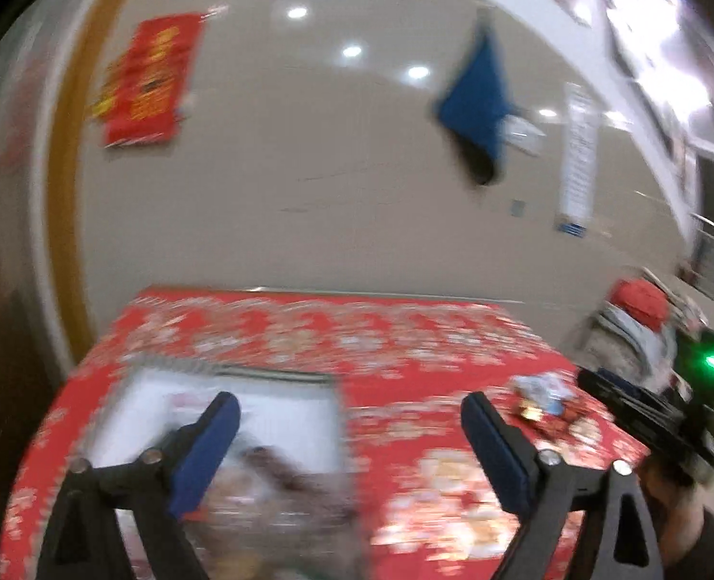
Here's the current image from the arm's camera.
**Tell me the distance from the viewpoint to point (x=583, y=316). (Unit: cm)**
Depth: 100.1 cm.

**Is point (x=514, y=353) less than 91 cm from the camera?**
yep

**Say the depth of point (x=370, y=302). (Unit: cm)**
It's 58.5 cm away.

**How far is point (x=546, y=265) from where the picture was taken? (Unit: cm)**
I'd say 80.0 cm.

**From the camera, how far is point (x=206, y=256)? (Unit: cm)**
Point (x=206, y=256) sits about 50.7 cm away.

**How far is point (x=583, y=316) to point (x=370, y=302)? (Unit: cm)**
They're about 105.5 cm apart.

